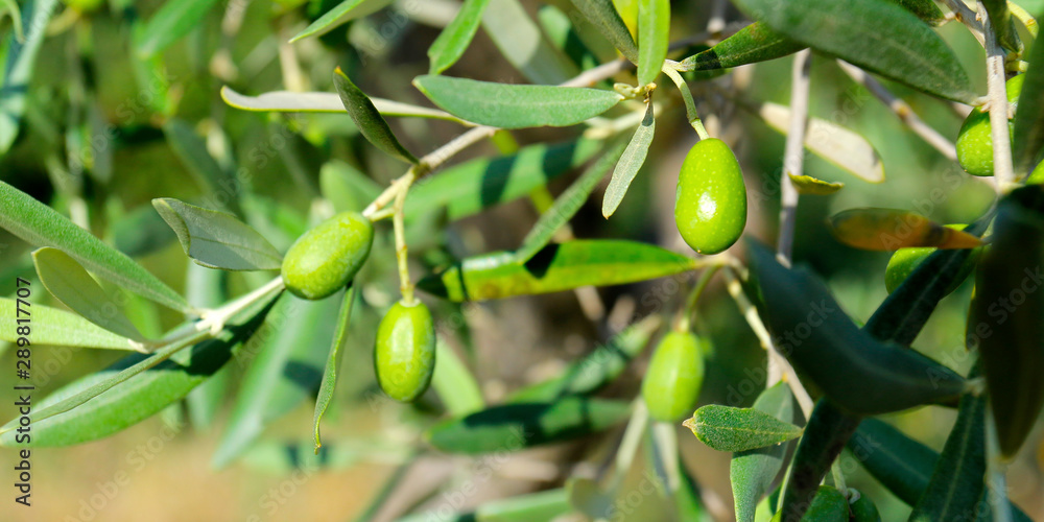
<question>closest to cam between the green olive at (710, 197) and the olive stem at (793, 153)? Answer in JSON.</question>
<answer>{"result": "green olive"}</answer>
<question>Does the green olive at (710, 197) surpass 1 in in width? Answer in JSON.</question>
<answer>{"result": false}</answer>
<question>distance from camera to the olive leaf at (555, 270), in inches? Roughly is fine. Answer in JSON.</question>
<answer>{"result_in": 7}</answer>
